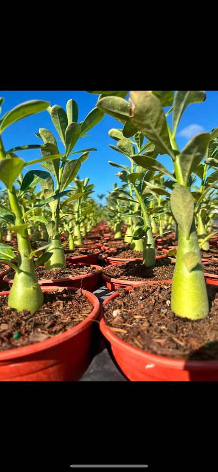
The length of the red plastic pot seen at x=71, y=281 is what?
13.8 centimeters
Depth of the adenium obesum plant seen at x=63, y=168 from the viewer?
41.0 centimeters
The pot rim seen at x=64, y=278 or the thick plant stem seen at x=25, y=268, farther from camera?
the pot rim
